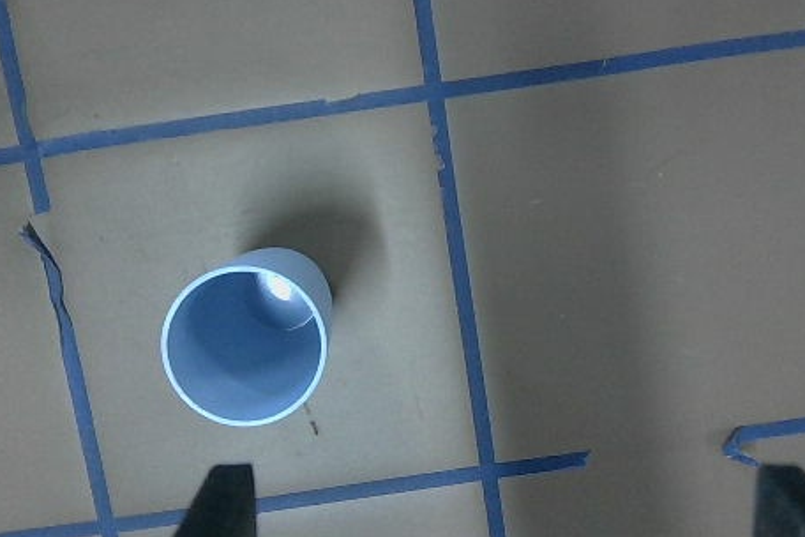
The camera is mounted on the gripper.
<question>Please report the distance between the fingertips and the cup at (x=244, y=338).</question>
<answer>About 34.7 centimetres.</answer>
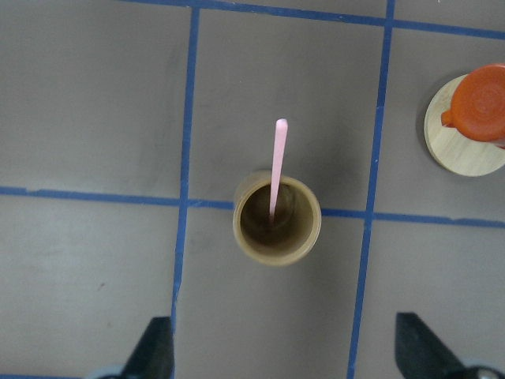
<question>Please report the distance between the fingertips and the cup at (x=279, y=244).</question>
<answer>About 22.9 centimetres.</answer>
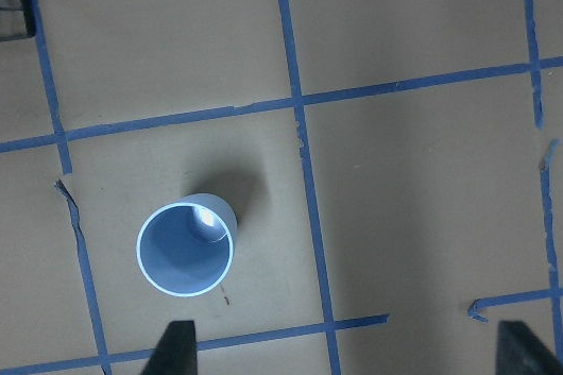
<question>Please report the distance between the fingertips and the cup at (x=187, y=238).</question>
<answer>About 36.7 centimetres.</answer>
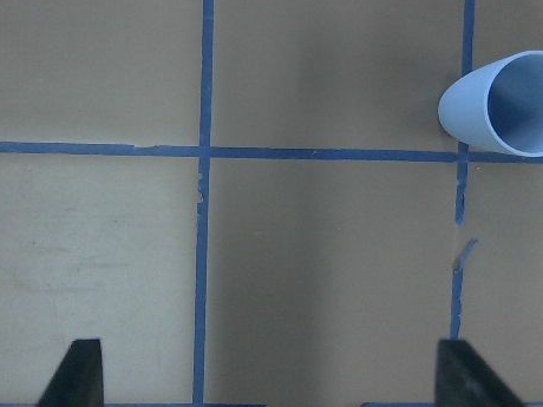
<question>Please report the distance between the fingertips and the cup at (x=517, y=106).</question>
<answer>About 41.2 centimetres.</answer>
